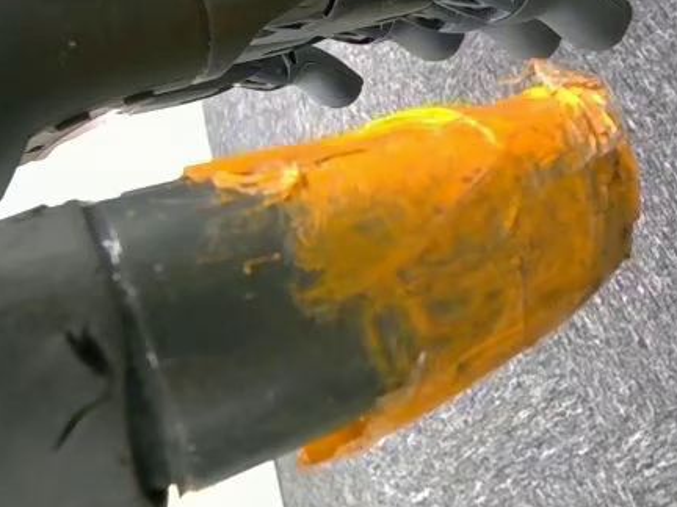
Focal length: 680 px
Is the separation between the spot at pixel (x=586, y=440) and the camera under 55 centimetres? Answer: No.
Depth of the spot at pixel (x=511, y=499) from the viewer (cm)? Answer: 80.0 centimetres.
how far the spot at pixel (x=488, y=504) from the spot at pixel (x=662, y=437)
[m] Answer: 0.274 metres.
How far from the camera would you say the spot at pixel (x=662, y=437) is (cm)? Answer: 63.0 centimetres.
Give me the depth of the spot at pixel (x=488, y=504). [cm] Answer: 83.2 centimetres.
